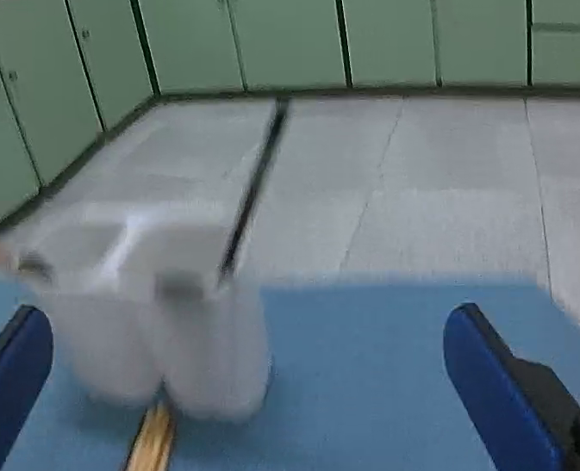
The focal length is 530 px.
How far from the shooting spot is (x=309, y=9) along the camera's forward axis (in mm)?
1920

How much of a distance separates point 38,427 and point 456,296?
330mm

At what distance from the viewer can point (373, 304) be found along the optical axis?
407mm

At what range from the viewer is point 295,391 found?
34.8 cm

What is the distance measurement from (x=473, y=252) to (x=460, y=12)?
3.326 ft

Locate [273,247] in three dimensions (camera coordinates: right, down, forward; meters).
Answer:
(-0.042, 0.031, 1.357)

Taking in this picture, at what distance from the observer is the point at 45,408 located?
0.35 meters

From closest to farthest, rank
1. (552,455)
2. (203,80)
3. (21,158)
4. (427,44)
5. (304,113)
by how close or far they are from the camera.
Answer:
(552,455), (21,158), (427,44), (304,113), (203,80)

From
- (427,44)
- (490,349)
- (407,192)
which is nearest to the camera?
(490,349)

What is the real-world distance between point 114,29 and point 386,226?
4.764 feet

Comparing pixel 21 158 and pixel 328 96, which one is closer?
pixel 21 158

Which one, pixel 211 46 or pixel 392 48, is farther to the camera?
pixel 211 46

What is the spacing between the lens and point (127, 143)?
205.2 cm

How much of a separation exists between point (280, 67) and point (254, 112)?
22.0 centimetres

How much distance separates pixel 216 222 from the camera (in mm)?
319

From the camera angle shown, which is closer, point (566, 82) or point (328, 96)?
point (566, 82)

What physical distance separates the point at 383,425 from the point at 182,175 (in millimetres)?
1536

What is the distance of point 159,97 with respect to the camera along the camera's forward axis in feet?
7.85

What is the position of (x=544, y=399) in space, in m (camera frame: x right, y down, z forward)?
(0.045, 0.030, 0.084)

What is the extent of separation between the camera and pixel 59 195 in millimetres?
1768

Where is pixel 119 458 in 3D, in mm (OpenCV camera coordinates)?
(-109, 150, 315)

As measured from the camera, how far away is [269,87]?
2.19 m

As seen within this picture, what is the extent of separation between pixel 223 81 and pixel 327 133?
25.93 inches
